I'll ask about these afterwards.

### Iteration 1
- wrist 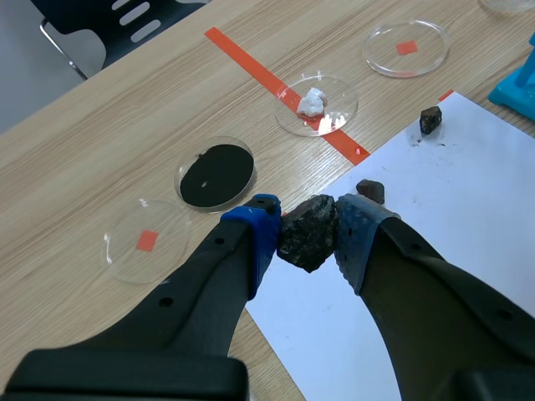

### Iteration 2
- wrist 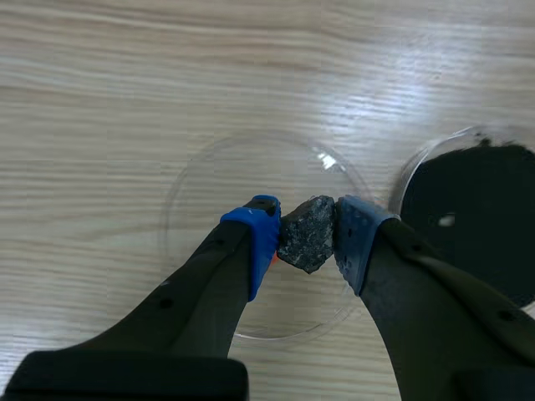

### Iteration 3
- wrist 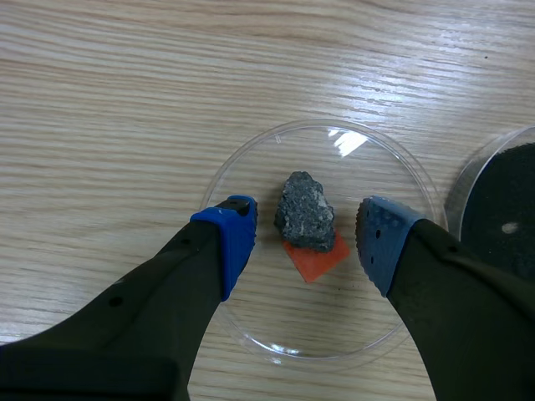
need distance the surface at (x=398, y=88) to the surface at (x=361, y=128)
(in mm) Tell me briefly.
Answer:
Approximately 22 mm.
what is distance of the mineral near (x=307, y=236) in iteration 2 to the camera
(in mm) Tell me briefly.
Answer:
Maybe 139 mm.
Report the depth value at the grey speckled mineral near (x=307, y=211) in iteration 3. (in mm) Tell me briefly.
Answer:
Depth: 110 mm.
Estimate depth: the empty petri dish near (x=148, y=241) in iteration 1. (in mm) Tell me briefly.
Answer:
Looks like 328 mm.
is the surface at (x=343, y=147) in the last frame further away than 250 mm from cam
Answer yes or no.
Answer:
no
